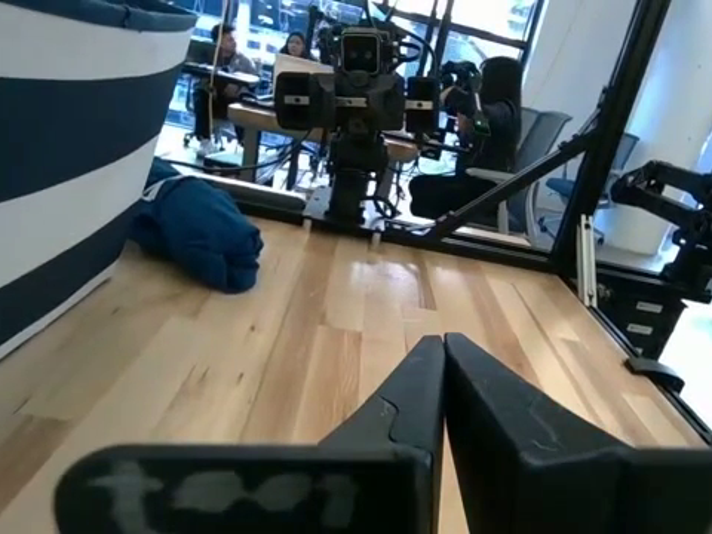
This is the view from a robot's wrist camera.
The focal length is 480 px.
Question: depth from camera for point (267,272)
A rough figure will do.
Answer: 23 in

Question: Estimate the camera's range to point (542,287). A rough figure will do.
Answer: 28 in

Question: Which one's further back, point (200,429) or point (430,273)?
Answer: Point (430,273)

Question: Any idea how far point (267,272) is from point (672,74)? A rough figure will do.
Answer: 173 in

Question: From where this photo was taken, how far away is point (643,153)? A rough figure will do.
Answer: 154 in

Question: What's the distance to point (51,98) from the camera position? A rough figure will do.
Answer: 10 in

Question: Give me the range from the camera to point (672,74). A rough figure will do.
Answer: 145 in

